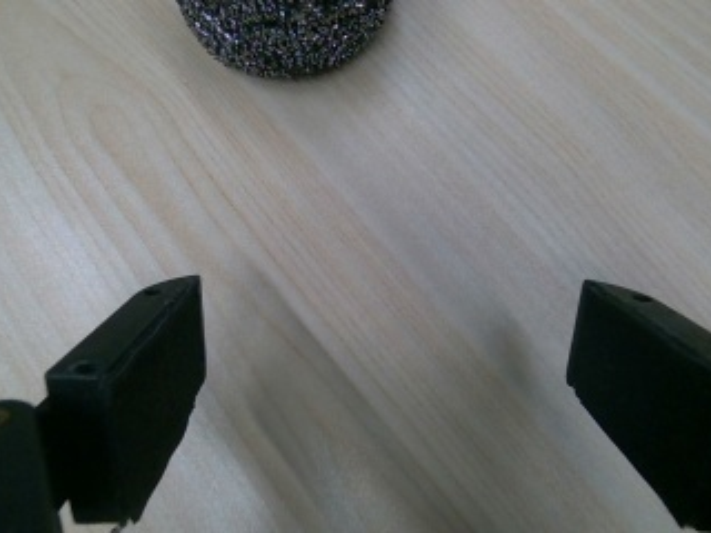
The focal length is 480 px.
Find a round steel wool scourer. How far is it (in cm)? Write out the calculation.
Position in the image: (272, 38)
Edge pixels: (198, 38), (369, 38)
Apparent span = 369 - 198 = 171 px
Real span ≈ 4.3 cm
Distance = focal length · real span / apparent span = 480 · 4.3 / 171 = 12.1 cm
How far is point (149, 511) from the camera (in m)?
0.114
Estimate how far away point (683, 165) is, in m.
0.123
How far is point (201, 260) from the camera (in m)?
0.124
